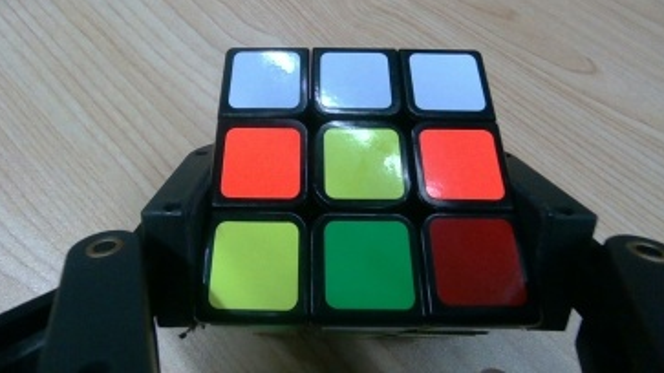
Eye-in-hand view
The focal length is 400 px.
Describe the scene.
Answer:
A black-framed puzzle cube is between the dark jaws of a gripper. The face in view has a row of pale bluish-white stickers at the top, with orange-red, yellow-green, green and dark red ones below. Behind it is a light surface with a wood-grain pattern.
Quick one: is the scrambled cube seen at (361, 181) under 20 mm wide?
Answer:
no
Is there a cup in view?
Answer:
No, there is no cup in view.
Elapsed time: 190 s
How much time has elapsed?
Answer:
190 seconds
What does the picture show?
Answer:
A puzzle cube with colored stickers sits between two black gripper fingers above a wood-grain surface.
